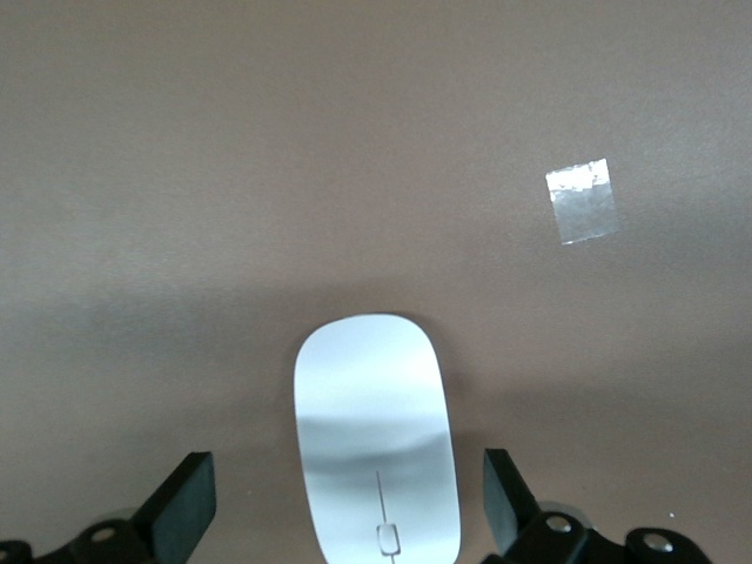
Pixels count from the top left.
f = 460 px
- From the fingertips, how far forward (along the gripper axis) is the mouse, in cm? Just the number.
= 1.3
- by how far is the mouse above or below the gripper axis in the wrist cam image
Report lengths in cm. Just the number. Use signs: + is down.
= -1.1
- L/R offset to the mouse from the tips, in cm? Just the number. Positive means left.
= -0.7
